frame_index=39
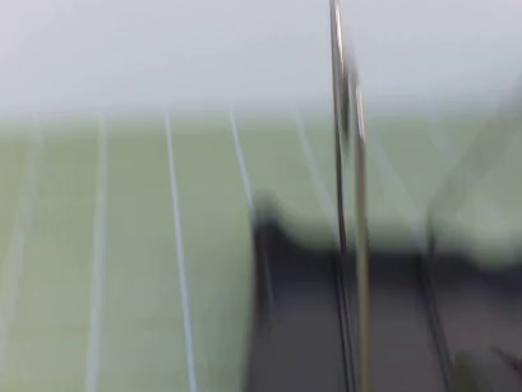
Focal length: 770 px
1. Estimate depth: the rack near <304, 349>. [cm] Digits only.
41.5
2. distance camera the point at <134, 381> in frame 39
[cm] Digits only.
39.1
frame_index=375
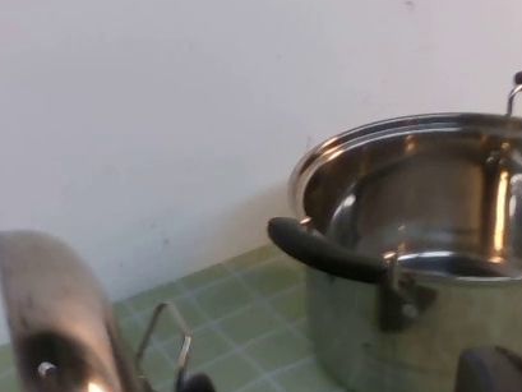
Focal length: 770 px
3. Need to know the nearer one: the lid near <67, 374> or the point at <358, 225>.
lid near <67, 374>
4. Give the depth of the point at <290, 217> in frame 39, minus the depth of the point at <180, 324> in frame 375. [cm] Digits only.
-11.5
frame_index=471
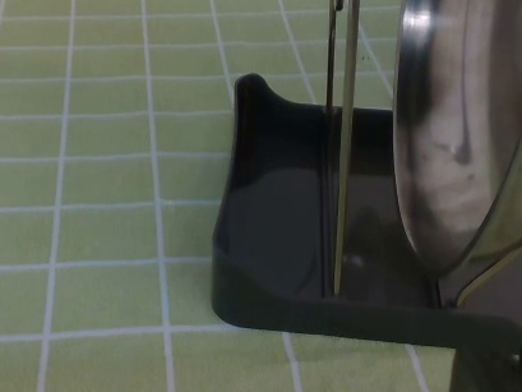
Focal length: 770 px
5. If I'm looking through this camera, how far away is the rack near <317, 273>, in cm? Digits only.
36.7
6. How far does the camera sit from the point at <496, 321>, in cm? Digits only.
32.4
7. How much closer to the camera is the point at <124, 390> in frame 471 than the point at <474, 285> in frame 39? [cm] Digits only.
15.9
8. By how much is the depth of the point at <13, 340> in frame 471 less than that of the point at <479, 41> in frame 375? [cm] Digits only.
43.4
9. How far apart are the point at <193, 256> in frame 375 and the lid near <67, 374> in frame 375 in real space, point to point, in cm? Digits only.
44.3
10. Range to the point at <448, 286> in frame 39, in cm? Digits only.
46.3
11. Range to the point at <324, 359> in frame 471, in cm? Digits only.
32.8
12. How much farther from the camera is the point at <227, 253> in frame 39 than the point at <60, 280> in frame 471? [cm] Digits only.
14.0
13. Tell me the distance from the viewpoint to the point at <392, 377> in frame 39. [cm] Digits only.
40.1
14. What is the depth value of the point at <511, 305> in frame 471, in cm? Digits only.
36.3
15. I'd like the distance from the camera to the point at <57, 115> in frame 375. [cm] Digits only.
57.2
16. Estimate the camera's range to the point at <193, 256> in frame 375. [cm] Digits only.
70.0
